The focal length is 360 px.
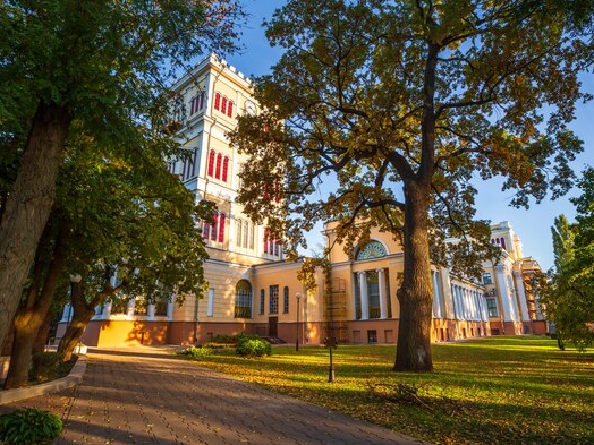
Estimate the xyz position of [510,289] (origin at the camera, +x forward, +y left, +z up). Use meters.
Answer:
(53.01, -32.27, -10.07)

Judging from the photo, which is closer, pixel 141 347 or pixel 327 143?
pixel 327 143

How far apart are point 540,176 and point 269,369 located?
39.3 ft

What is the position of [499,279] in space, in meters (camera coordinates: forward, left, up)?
(52.09, -29.98, -8.37)

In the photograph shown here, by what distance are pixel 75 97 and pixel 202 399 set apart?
6195mm

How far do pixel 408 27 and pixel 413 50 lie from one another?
797mm

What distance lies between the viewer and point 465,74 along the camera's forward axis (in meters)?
12.2

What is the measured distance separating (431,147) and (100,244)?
1038 cm

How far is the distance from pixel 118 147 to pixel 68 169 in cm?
329

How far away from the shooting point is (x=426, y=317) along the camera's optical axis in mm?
10789

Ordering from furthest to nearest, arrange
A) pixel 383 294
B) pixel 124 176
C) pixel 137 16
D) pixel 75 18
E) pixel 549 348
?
pixel 383 294 > pixel 549 348 > pixel 124 176 > pixel 137 16 > pixel 75 18

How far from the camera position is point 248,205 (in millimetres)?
15102

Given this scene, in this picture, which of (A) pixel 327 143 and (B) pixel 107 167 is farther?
(A) pixel 327 143

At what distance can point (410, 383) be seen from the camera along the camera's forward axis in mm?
8600

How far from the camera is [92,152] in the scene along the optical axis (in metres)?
8.36

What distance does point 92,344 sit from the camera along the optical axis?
24.7 metres

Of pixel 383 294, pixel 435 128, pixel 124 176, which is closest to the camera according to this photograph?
pixel 124 176

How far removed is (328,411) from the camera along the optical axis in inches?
251

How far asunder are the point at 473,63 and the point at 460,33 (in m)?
1.11

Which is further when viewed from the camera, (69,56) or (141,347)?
(141,347)

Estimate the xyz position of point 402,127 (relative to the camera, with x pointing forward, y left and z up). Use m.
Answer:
(14.22, -4.24, 3.81)

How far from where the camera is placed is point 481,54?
36.4 feet

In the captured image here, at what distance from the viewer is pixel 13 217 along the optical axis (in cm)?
478
